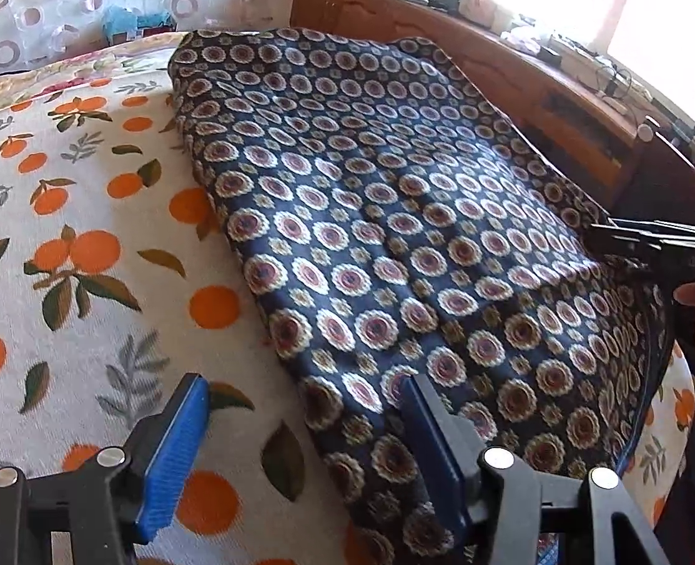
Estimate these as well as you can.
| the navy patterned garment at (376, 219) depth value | 0.179 m |
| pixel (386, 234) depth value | 0.175 m |
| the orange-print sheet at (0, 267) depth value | 0.124 m |
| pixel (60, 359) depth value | 0.111 m |
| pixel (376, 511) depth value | 0.099 m |
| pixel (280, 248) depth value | 0.142 m |
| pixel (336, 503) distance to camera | 0.111 m |
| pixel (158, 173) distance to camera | 0.187 m |
